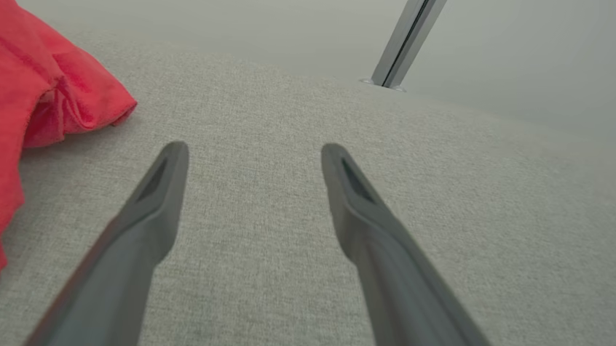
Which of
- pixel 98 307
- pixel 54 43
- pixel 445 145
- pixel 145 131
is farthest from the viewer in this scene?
pixel 445 145

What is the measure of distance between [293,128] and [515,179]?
19.5cm

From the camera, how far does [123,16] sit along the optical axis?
0.623 meters

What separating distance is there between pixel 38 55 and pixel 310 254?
174mm

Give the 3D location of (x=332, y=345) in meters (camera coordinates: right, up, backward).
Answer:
(0.011, -0.079, -0.177)

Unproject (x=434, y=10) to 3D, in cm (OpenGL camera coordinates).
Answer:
(23.1, 29.7, -64.7)

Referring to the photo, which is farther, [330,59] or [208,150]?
[330,59]

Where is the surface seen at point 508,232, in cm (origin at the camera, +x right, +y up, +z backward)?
(13.9, -4.1, -27.0)

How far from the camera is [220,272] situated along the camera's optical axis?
183 mm

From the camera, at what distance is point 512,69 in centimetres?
72.9

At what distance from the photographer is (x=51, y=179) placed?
187mm

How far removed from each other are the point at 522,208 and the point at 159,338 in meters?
0.272

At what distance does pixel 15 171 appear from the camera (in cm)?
14.2

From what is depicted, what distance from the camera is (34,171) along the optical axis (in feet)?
0.615

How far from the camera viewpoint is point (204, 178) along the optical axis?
8.71 inches

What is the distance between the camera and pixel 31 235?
164 millimetres

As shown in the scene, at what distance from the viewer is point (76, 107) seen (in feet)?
0.592

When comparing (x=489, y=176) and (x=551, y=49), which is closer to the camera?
(x=489, y=176)

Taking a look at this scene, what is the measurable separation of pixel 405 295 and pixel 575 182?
0.365 meters

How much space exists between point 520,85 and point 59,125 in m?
0.823

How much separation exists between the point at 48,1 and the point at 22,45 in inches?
25.25

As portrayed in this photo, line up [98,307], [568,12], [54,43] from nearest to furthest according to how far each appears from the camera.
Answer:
[98,307], [54,43], [568,12]

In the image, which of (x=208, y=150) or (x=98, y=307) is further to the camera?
(x=208, y=150)
